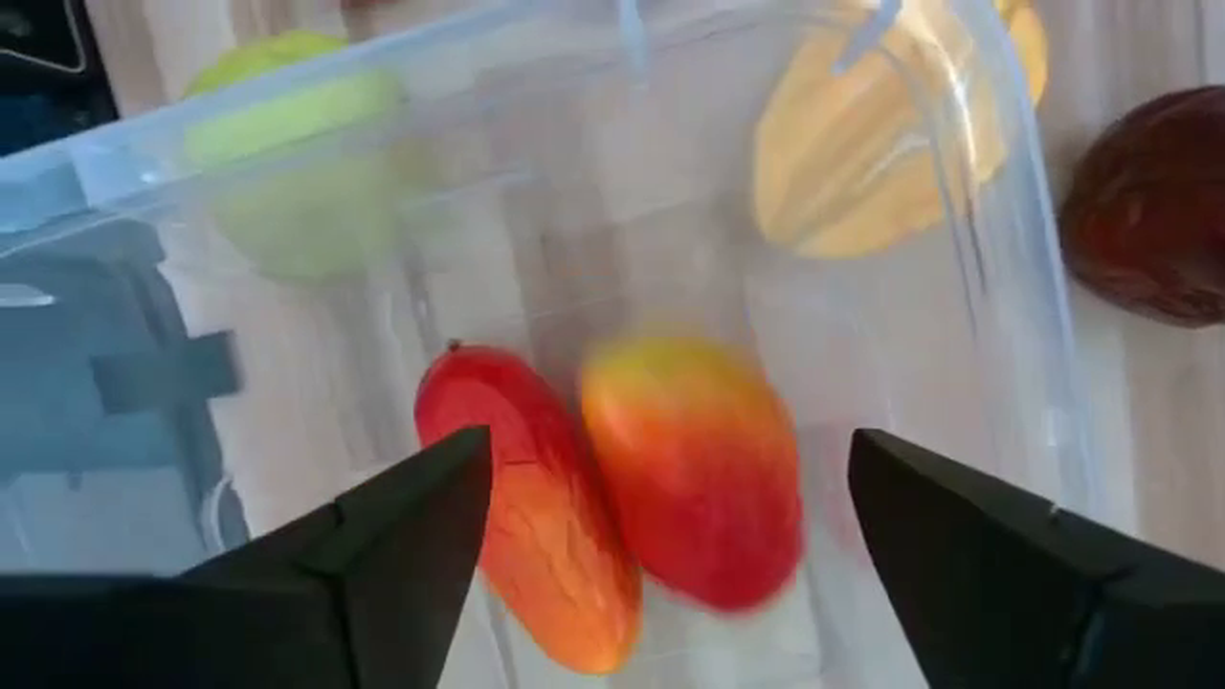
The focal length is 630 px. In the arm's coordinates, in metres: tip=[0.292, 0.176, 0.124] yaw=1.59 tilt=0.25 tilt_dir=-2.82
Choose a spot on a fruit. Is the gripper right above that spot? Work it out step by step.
Fruit: at (686, 420)
Going straight down, the gripper lands at: (668, 378)
Offset right in the image ≈ 0.006 m
Offset up in the image ≈ -0.011 m
Image right, in the arm's axes = (cos(yaw), sin(yaw)) = (cos(1.59), sin(1.59)) = (-0.019, 1.000)
Image up, in the arm's axes = (-sin(yaw), cos(yaw)) = (-1.000, -0.019)
Move = offset right × image right + offset up × image up = 0.006 × (-0.019, 1.000) + (-0.011) × (-1.000, -0.019) = (0.011, 0.006) m
New position = tip + move = (0.292, 0.176) + (0.011, 0.006) = (0.303, 0.182) m
Distance to move = √(0.011² + 0.006²) = 0.013 m
Lined up (within 0.02 m)? 0.013 < 0.02, so yes
